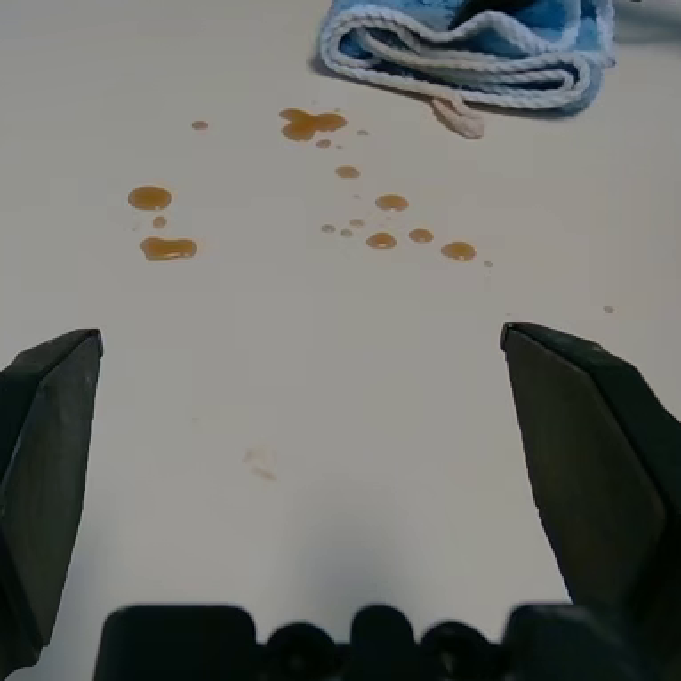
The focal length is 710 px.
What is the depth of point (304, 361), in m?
0.26
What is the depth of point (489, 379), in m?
0.26
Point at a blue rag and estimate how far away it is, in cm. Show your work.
Location: (539, 57)
Edges: (326, 19), (603, 68)
Span in the image = sqrt((603 - 326)^2 + (68 - 19)^2) = 281 px
Actual span: about 16.2 cm
Distance from the camera = focal length * actual span / span in the image = 710 * 16.2 / 281 = 40.9 cm
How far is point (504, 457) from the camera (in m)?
0.23
